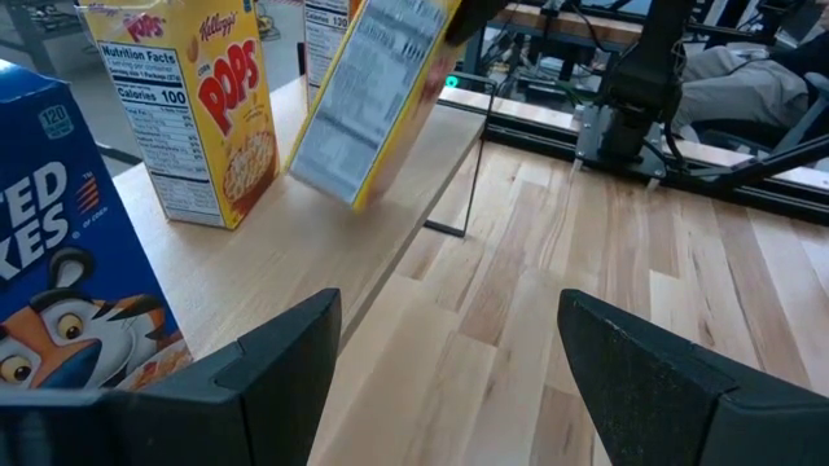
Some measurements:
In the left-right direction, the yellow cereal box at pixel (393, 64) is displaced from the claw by 2.1 cm to the left.
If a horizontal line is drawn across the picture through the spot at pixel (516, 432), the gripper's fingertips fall above it.
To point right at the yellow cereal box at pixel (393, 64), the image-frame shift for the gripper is up.
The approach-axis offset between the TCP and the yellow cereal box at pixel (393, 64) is 10.5 cm.
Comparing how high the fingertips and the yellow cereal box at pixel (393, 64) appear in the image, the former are lower.
